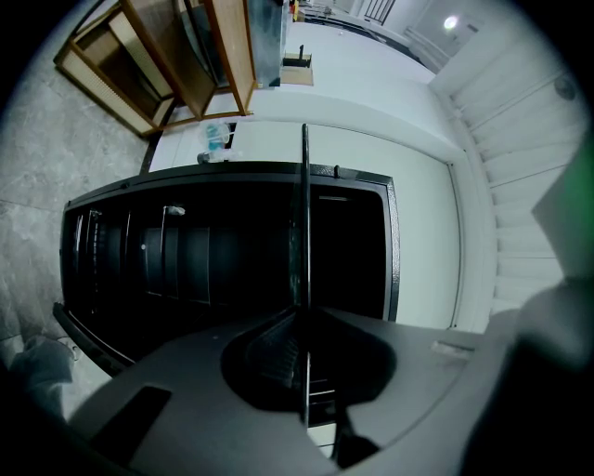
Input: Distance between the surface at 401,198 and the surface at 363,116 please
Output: ~63.4 centimetres
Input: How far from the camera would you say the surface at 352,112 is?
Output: 71.4 centimetres, roughly.
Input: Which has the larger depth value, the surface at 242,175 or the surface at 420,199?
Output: The surface at 420,199 is the farther one.
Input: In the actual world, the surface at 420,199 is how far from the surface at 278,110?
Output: I get 122.9 centimetres.
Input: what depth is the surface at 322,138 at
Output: I'd estimate 82.1 centimetres.
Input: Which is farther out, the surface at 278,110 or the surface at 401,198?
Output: It would be the surface at 401,198.
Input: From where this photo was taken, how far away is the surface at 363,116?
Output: Its depth is about 73.1 centimetres.
